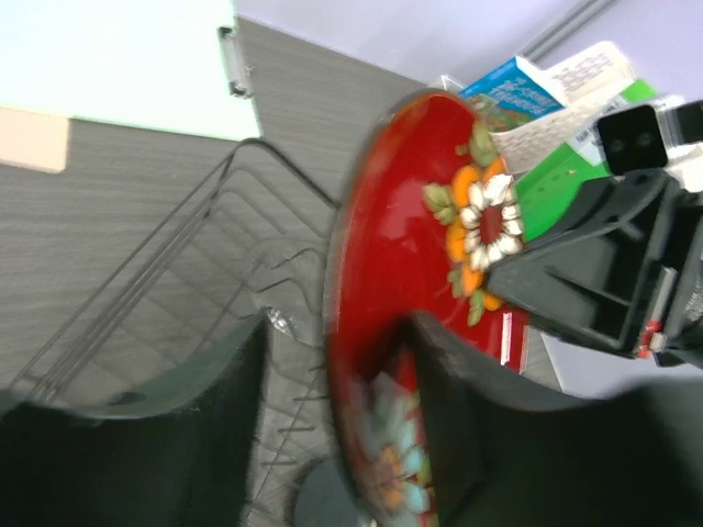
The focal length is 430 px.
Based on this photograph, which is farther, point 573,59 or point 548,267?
point 573,59

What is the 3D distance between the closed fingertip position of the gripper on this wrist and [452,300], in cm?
5.6

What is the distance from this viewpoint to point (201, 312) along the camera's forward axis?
0.391m

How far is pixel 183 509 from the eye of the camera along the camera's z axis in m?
0.072

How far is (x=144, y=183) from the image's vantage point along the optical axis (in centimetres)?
40.4

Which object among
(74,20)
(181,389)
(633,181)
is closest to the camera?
(181,389)

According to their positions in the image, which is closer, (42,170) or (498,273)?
(498,273)

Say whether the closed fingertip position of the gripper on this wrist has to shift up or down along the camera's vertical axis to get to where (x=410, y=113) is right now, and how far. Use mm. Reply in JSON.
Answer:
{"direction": "up", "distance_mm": 65}

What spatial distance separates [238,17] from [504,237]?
53.7 cm

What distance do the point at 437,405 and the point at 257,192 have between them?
0.412 m

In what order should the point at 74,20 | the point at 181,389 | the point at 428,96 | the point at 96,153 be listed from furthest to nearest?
1. the point at 74,20
2. the point at 96,153
3. the point at 428,96
4. the point at 181,389

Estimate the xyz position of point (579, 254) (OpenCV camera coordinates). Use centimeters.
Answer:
(11.6, -0.6, 21.9)

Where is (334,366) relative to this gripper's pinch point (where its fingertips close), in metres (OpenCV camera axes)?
(-0.001, 0.005, -0.047)

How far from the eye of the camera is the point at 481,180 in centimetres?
19.2

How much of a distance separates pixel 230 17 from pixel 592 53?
551 mm

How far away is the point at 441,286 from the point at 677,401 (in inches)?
5.43

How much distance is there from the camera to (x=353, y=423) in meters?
0.109

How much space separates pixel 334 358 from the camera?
102 millimetres

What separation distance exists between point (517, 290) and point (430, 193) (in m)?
0.077

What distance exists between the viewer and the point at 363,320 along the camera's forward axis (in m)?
0.123

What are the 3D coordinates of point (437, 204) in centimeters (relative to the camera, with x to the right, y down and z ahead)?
(3.3, -2.4, 16.9)

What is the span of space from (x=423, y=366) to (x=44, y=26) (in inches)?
18.82

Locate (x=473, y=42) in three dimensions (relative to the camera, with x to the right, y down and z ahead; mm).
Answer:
(217, -399, 764)

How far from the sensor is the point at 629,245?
0.735 feet

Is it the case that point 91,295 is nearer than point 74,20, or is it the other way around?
point 91,295

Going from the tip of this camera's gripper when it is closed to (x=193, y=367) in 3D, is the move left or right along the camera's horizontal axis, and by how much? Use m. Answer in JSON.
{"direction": "left", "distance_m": 0.031}

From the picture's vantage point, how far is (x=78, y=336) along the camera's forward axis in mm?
325
